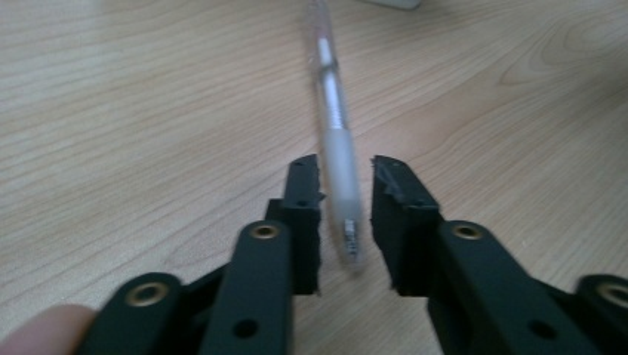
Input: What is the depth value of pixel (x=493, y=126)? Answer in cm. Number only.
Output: 16.2
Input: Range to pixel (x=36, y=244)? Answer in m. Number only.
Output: 0.098
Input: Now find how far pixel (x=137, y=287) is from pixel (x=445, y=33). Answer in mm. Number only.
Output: 208
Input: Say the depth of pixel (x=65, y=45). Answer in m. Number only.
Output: 0.139
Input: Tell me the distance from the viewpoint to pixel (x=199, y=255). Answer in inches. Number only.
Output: 4.2
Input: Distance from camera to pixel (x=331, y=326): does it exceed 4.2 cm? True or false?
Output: True
